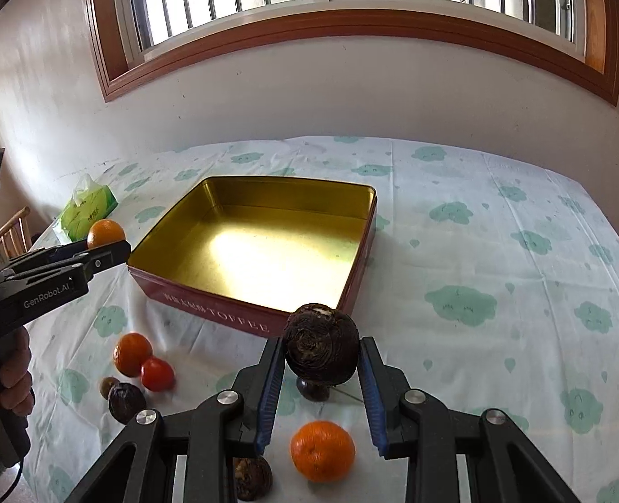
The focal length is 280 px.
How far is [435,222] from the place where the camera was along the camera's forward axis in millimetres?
316

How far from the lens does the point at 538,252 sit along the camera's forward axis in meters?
0.261

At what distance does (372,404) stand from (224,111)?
0.783m

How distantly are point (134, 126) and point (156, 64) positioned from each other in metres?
0.264

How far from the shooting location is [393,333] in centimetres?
21.8

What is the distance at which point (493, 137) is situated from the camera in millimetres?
515

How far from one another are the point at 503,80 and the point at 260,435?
72.0 centimetres

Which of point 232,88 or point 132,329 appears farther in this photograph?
point 232,88

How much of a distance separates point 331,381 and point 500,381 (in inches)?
6.54

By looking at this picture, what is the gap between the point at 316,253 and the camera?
29.9 cm

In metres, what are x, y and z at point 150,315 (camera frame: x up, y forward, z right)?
(-0.067, 0.261, -0.175)

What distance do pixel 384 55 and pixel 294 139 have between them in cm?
28.5

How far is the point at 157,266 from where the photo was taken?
0.981 ft

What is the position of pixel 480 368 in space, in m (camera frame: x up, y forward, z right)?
(-0.094, 0.179, 0.140)

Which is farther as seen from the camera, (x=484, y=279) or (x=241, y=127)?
(x=241, y=127)

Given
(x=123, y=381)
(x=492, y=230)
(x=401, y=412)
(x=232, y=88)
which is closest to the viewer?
(x=401, y=412)

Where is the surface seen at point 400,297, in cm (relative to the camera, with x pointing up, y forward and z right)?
(-4.2, 24.4, 8.4)

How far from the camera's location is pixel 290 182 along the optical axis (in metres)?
0.318

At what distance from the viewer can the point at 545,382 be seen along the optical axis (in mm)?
153

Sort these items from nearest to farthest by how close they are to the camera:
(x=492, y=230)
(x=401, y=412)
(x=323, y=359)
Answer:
(x=401, y=412), (x=323, y=359), (x=492, y=230)

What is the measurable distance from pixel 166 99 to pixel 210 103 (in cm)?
16.8

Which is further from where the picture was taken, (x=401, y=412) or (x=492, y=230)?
(x=492, y=230)

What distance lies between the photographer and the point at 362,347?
107 millimetres
